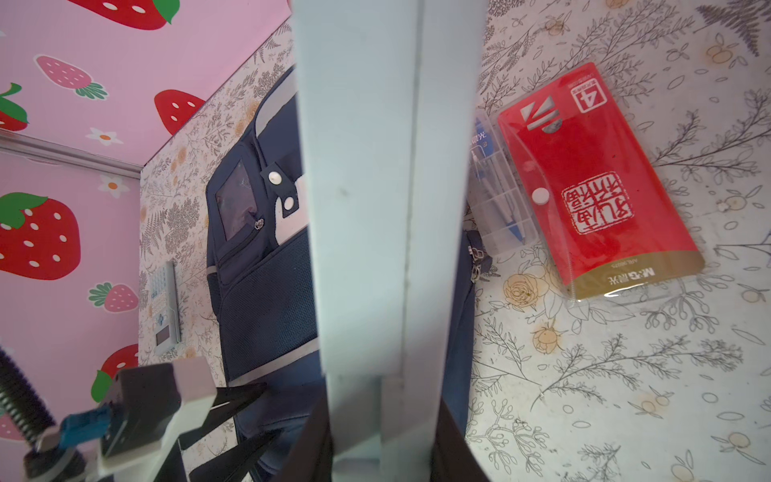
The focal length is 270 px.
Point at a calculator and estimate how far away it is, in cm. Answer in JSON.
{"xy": [164, 312], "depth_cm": 53.7}
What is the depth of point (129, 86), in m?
0.56
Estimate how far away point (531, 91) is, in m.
0.25
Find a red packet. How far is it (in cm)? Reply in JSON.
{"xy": [619, 242], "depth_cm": 19.8}
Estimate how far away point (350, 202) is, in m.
0.05
